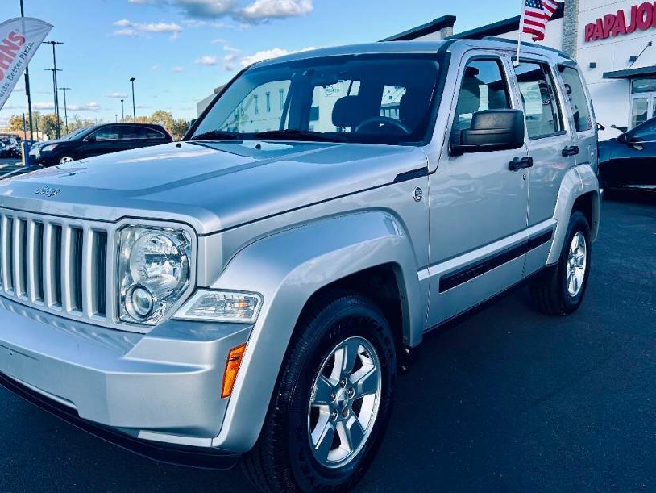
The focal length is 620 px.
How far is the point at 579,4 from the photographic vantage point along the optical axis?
2364 cm

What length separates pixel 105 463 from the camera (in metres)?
2.79

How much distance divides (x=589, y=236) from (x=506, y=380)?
76.0 inches

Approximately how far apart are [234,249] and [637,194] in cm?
1101

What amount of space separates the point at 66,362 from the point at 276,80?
2.48m

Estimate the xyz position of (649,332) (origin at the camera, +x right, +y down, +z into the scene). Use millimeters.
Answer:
(2333, 619, 4682)

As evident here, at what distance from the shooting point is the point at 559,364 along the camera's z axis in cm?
404

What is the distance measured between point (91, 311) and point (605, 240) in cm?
733

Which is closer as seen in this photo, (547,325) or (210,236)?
(210,236)

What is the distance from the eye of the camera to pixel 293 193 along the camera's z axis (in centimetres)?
227

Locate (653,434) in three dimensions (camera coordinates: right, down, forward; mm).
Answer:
(1588, 917, 3165)

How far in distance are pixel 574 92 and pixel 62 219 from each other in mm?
4032

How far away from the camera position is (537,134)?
4.10 metres

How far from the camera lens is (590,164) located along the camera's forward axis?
196 inches

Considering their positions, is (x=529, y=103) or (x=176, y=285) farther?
(x=529, y=103)

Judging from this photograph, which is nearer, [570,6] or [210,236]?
[210,236]

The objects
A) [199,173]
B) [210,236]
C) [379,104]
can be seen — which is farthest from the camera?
[379,104]

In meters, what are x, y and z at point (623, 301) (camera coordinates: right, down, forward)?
(2.51, 0.46, 5.45)

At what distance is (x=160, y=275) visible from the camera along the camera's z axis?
209cm

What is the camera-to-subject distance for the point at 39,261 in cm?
240

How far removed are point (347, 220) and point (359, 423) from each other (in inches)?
34.0

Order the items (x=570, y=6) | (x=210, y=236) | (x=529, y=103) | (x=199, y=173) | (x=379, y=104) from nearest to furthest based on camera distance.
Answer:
(x=210, y=236) → (x=199, y=173) → (x=379, y=104) → (x=529, y=103) → (x=570, y=6)

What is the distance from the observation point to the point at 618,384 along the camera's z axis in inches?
148
